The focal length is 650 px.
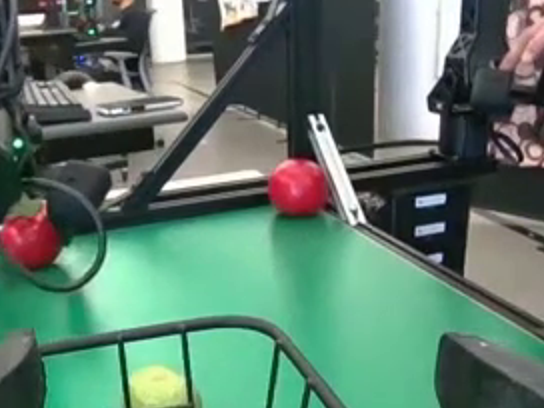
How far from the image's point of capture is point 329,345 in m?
0.491

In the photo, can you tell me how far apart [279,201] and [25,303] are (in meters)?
0.321

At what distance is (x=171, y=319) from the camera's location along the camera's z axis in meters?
0.542

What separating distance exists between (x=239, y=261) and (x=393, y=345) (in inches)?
8.64

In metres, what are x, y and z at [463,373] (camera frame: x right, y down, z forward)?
(0.029, 0.026, 0.101)

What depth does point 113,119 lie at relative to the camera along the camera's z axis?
1.206 meters

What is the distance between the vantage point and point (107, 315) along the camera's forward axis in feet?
1.819

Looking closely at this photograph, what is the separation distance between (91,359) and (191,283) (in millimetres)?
163

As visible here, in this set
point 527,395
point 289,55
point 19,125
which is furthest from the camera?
point 289,55

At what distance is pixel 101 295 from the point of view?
0.596 meters

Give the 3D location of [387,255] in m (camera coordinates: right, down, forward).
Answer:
(0.111, 0.051, 0.660)

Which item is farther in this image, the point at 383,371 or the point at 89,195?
the point at 89,195

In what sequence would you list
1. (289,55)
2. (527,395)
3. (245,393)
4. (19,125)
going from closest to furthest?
(527,395) < (245,393) < (19,125) < (289,55)

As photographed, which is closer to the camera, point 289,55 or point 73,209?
point 73,209

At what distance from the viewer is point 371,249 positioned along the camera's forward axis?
0.674 metres

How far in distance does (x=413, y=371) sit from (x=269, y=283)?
0.194m

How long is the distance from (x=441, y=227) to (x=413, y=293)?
381 millimetres

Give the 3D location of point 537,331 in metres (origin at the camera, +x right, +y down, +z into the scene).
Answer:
(0.192, 0.094, 0.497)

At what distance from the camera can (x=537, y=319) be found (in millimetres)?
512

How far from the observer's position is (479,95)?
87.7cm

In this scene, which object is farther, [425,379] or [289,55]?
[289,55]

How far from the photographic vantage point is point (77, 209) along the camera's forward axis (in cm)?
53.9

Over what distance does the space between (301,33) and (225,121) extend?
0.217m
